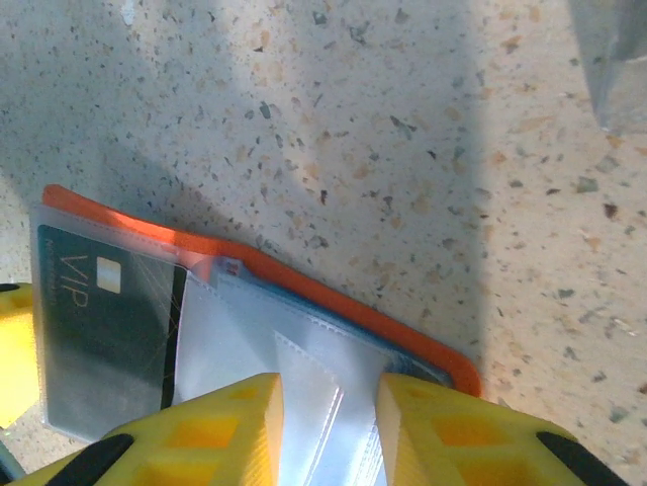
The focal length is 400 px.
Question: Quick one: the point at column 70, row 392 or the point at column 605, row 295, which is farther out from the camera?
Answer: The point at column 70, row 392

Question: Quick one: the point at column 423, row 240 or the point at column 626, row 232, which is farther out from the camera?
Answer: The point at column 423, row 240

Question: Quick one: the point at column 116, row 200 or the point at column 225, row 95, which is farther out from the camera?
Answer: The point at column 116, row 200

